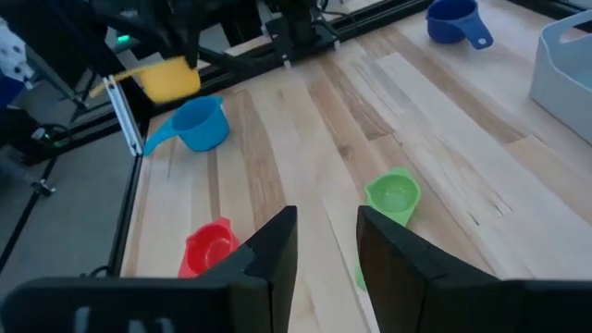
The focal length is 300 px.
What direction, left or right, puts the gripper in line with the basket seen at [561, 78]?
right

If we only count the gripper's forward direction, how far is the basket from the fingertips? I need it in centimeters. Just the number.
23.9

In the image, to point at the basket, up or down for the end effector?
up

